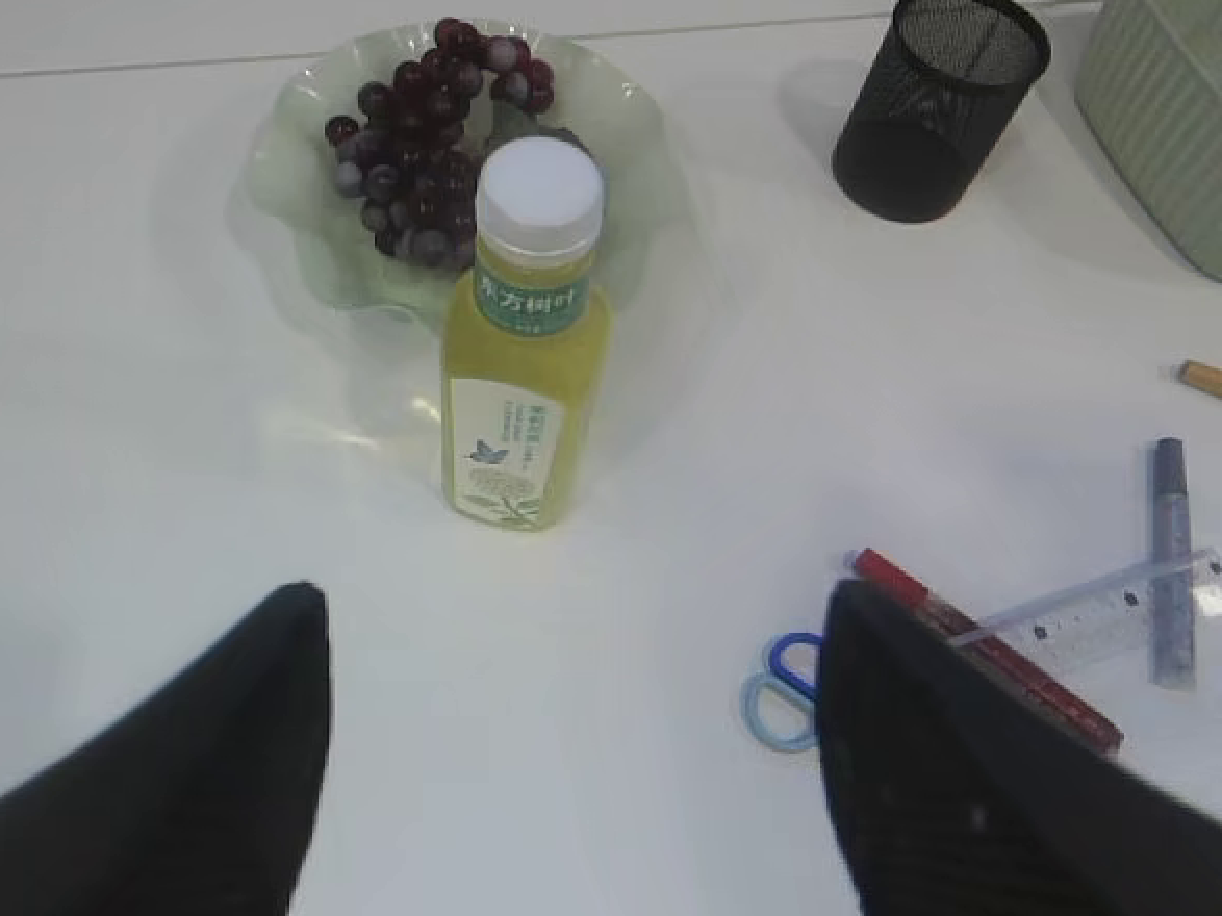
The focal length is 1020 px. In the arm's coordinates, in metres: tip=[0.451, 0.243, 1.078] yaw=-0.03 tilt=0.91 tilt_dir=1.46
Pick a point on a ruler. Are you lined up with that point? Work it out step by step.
Ruler: at (1066, 629)
Going straight down, the gripper lands at: (474, 895)
Error right in the picture ≈ 0.259 m
Error up in the picture ≈ 0.111 m
Picture right, in the arm's axes = (cos(yaw), sin(yaw)) = (cos(-0.03), sin(-0.03)) = (1.000, -0.030)
Picture up, in the arm's axes = (-sin(yaw), cos(yaw)) = (0.030, 1.000)
Move = error right * picture right + error up * picture up = 0.259 * (1.000, -0.030) + 0.111 * (0.030, 1.000) = (0.262, 0.103) m
Goal = tip + move = (0.451, 0.243) + (0.262, 0.103) = (0.713, 0.346) m
Distance to move = sqrt(0.262^2 + 0.103^2) = 0.282 m
Lined up (within 0.02 m)? 0.282 >= 0.02, so no
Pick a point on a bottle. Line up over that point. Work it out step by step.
Bottle: at (525, 321)
Going straight down, the gripper lands at: (474, 895)
Error right in the picture ≈ 0.003 m
Error up in the picture ≈ 0.162 m
Picture right, in the arm's axes = (cos(yaw), sin(yaw)) = (cos(-0.03), sin(-0.03)) = (1.000, -0.030)
Picture up, in the arm's axes = (-sin(yaw), cos(yaw)) = (0.030, 1.000)
Move = error right * picture right + error up * picture up = 0.003 * (1.000, -0.030) + 0.162 * (0.030, 1.000) = (0.008, 0.162) m
Goal = tip + move = (0.451, 0.243) + (0.008, 0.162) = (0.459, 0.405) m
Distance to move = sqrt(0.008^2 + 0.162^2) = 0.162 m
Lined up before moving (within 0.02 m)? 0.162 >= 0.02, so no
